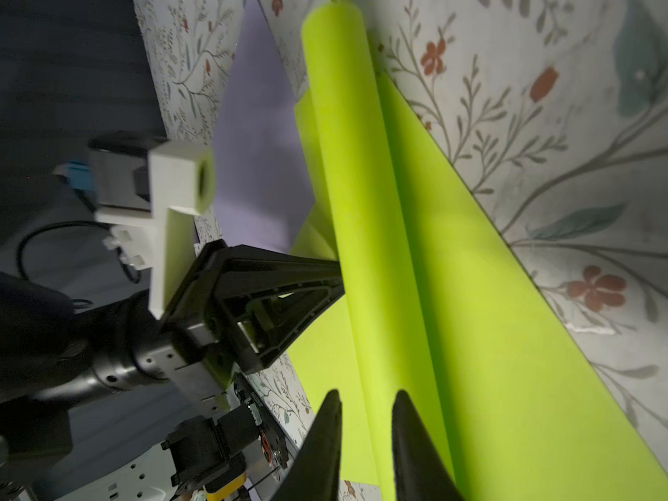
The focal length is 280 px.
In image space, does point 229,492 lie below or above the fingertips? Below
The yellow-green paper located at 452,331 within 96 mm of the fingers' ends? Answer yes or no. Yes
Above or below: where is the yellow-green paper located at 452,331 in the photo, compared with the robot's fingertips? Above
